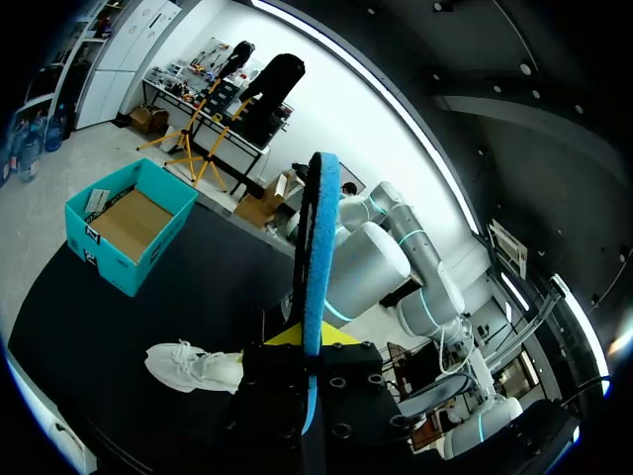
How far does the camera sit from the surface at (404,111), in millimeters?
2258 mm
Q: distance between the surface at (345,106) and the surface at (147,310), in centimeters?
315.3 cm
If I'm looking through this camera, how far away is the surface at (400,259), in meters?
0.252 m
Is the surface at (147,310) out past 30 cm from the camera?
yes
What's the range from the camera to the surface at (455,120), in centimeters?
222.2 cm
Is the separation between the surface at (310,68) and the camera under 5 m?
yes
